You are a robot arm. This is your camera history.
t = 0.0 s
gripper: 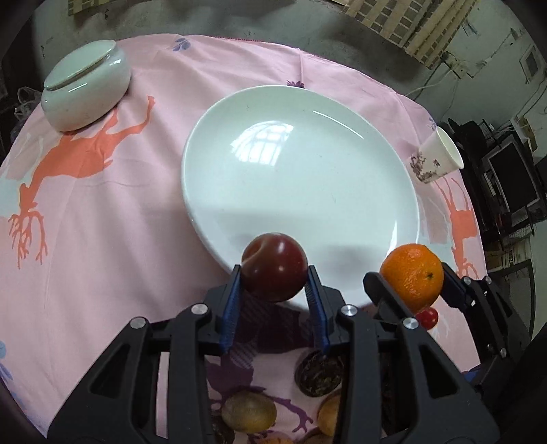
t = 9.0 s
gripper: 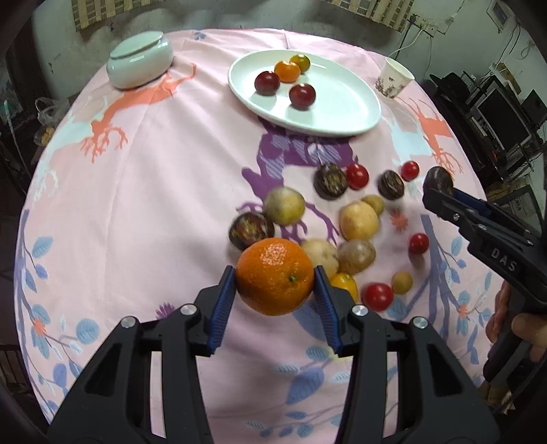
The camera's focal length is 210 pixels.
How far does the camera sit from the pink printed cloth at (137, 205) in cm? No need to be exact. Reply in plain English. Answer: Maybe 20 centimeters.
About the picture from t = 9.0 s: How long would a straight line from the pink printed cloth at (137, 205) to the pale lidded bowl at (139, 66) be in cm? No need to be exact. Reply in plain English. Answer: Around 26 centimeters, point to point.
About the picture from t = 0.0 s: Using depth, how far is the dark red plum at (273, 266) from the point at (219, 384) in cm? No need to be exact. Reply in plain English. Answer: Approximately 12 centimeters.
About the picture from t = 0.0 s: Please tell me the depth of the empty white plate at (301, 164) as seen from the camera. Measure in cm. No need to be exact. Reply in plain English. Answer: Around 22 centimeters.
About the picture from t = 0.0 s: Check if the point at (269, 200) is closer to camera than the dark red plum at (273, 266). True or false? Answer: False.
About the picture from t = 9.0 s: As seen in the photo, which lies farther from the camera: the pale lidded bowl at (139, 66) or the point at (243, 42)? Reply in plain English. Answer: The point at (243, 42) lies farther out.
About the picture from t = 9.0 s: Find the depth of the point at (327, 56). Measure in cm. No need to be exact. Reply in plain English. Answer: 38 centimeters or so.
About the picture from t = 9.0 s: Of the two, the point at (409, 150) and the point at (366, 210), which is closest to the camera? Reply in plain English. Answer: That's the point at (366, 210).
